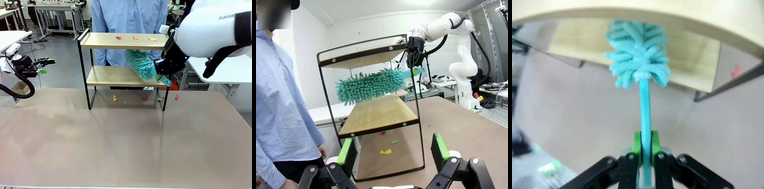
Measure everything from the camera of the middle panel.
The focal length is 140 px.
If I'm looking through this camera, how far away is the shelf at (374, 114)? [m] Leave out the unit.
0.433
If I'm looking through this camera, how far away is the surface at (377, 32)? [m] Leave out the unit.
3.502
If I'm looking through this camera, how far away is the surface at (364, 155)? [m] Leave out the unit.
0.497
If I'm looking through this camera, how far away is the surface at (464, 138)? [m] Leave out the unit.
0.455
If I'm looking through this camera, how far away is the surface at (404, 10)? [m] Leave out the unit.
3.451
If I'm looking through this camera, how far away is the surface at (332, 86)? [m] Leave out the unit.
3.195
